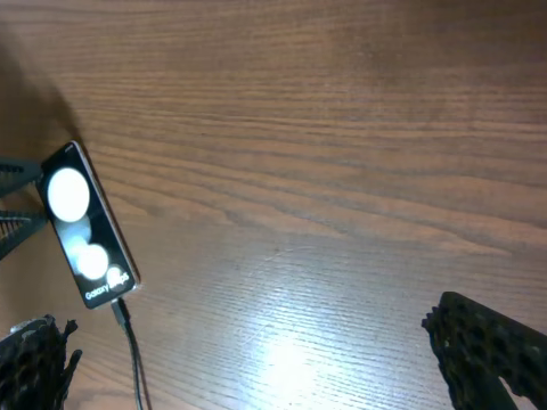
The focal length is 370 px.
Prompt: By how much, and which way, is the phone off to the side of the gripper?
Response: Left: 14.1 cm.

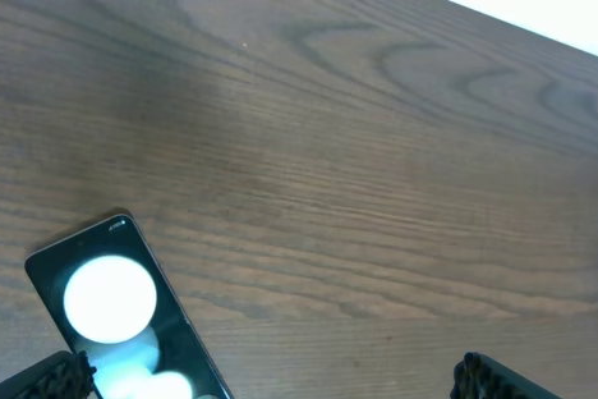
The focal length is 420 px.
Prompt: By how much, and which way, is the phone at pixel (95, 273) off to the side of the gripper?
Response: Left: 11.3 cm.

